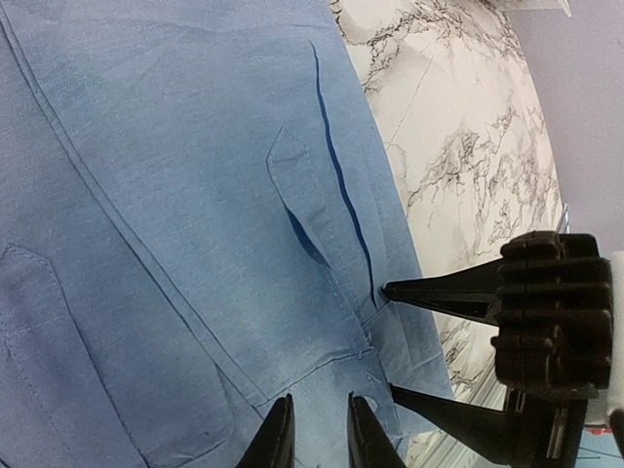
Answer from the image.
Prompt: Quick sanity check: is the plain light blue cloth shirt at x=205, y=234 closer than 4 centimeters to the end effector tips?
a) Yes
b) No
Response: b

